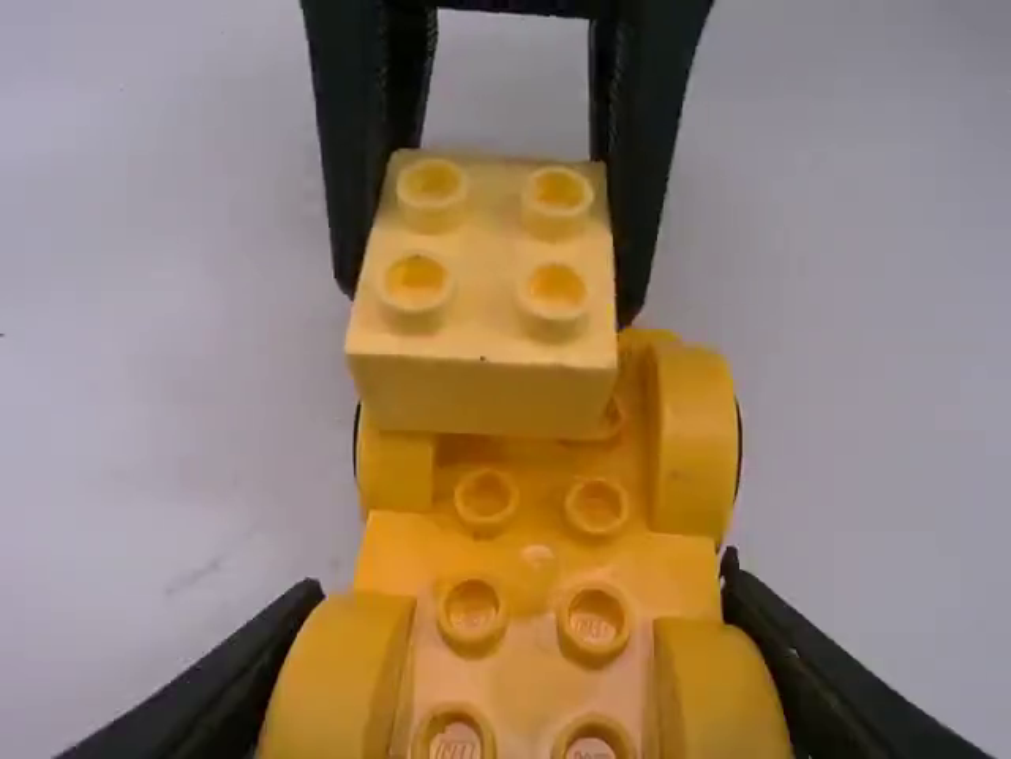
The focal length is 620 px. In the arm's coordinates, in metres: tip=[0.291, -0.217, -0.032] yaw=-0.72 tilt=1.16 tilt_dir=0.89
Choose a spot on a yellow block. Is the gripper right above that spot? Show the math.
Yellow block: pixel (482, 324)
Spot straight below the gripper: (522, 609)
Error right in the image ~ -0.001 m
Error up in the image ~ 0.018 m
Image right, in the arm's axes = (cos(yaw), sin(yaw)) = (cos(-0.72), sin(-0.72)) = (0.752, -0.659)
Image up, in the arm's axes = (-sin(yaw), cos(yaw)) = (0.659, 0.752)
Move = error right * image right + error up * image up = -0.001 * (0.752, -0.659) + 0.018 * (0.659, 0.752) = (0.011, 0.014) m
New position = tip + move = (0.291, -0.217) + (0.011, 0.014) = (0.302, -0.203) m
Length of the move = sqrt(0.011**2 + 0.014**2) = 0.018 m
Lined up (within 0.02 m)? 0.018 < 0.02, so yes
